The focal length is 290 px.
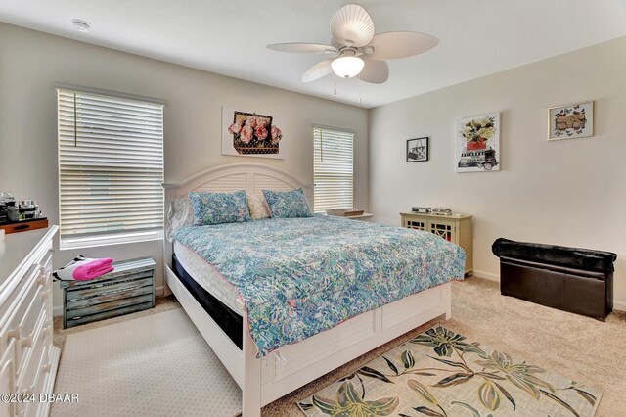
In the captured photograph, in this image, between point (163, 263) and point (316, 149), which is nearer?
point (163, 263)

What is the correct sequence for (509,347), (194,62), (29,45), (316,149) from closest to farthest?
(509,347)
(29,45)
(194,62)
(316,149)

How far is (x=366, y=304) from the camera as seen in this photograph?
5.92ft

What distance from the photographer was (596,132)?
9.30 ft

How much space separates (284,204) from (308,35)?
5.81 ft

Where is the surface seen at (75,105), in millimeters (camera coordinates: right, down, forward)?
(-2209, -961, 2727)

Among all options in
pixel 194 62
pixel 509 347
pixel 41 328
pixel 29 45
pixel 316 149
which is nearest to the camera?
pixel 41 328

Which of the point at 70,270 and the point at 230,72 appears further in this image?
the point at 230,72

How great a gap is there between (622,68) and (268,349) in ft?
12.6

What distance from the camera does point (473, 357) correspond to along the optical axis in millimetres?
2002

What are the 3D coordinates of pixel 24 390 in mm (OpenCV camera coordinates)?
(-1036, 652, 1053)

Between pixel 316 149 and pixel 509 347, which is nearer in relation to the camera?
pixel 509 347

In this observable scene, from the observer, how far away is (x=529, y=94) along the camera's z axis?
3.25 m

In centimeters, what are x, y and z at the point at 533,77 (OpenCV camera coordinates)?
(242, -143, 321)

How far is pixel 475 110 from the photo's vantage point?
371cm

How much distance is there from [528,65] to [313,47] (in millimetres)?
2649

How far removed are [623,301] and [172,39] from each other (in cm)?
484

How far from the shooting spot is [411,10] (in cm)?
222

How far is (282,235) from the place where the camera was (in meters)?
2.36

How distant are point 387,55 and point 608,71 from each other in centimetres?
228

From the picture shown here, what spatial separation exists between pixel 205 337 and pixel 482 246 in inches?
134

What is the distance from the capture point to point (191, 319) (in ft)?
8.02

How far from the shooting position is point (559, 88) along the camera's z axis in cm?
304
